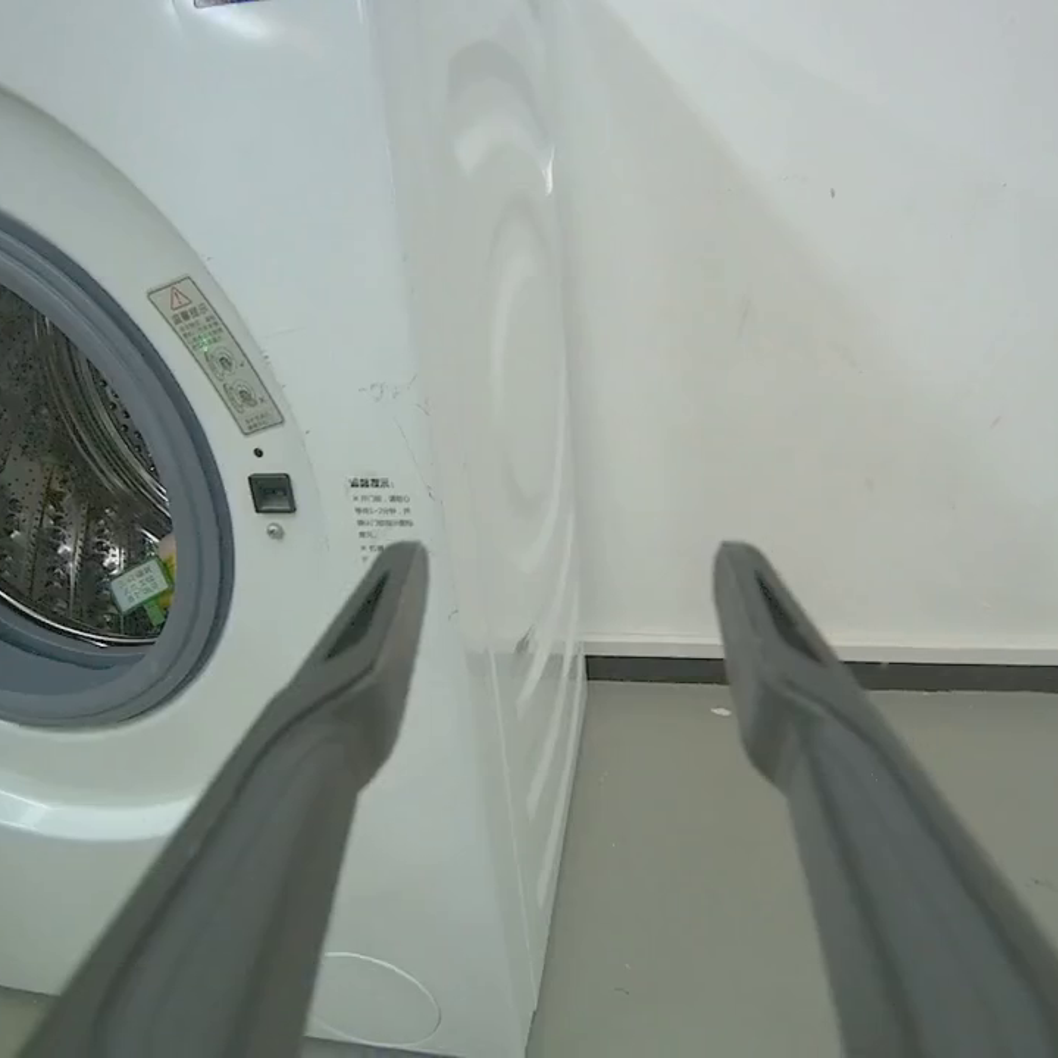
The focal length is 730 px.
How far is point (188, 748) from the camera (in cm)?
47.3
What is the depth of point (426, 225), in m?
0.32
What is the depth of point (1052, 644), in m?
0.87
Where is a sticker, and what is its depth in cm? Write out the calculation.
Pixel: (178, 299)
Edge pixels: (168, 284), (269, 428)
Size in the image = √((269 - 168)² + (428 - 284)²) = 176 px
Physical size ≈ 8.2 cm
Distance = focal length × physical size / size in the image = 730 × 8.2 / 176 = 34.0 cm
